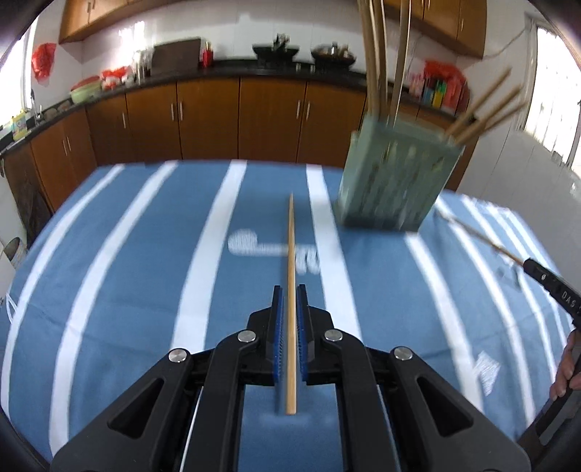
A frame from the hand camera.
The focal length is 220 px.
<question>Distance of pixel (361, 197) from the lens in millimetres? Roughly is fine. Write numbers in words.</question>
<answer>Two hundred forty-nine millimetres</answer>
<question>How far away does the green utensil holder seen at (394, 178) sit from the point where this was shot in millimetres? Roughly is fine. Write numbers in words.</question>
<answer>Two hundred twenty-eight millimetres</answer>
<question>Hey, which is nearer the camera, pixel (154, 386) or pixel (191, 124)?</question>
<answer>Pixel (154, 386)</answer>
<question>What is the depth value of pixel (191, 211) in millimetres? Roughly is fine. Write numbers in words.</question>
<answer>Two hundred seventy-one millimetres</answer>
